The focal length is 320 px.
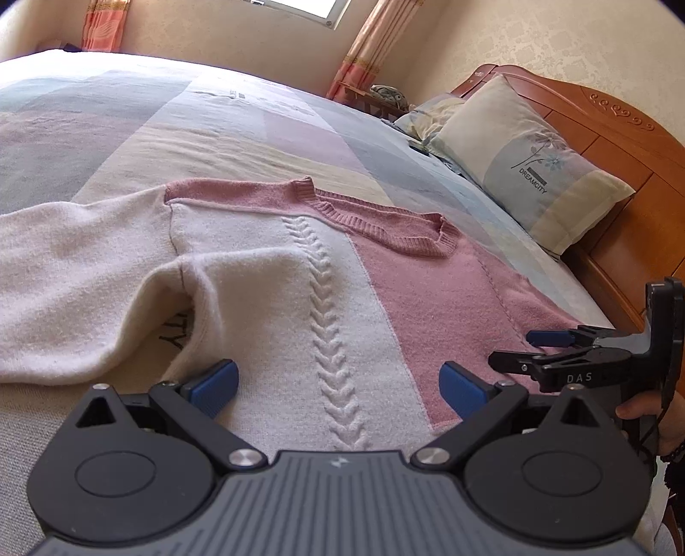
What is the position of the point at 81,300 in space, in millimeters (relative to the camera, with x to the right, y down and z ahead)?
(-131, 6, 124)

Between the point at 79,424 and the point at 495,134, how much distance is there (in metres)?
1.107

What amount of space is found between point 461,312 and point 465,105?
1030 mm

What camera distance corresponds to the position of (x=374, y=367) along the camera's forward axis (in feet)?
0.620

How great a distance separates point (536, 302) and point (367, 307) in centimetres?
28.5

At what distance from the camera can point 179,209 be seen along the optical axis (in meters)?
0.203

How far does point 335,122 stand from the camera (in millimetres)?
758

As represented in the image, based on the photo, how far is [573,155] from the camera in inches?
27.03

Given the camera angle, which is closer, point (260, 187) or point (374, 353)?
point (374, 353)

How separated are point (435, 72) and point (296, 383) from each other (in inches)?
93.00

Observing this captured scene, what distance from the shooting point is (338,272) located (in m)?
0.241

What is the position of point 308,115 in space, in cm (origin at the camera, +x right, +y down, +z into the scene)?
(-7.4, -42.9, 70.4)

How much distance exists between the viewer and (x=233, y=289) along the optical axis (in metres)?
0.160

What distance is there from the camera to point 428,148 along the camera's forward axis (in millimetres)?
1157

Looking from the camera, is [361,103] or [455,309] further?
[361,103]

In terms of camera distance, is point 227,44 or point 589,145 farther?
point 227,44

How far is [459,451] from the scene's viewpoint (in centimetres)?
6.3

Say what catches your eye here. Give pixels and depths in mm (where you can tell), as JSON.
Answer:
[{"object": "pillow", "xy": [531, 163], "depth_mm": 753}, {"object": "white panel", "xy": [266, 274], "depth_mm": 187}, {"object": "wooden headboard", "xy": [612, 141]}, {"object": "white sleeve", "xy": [73, 274], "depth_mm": 131}]
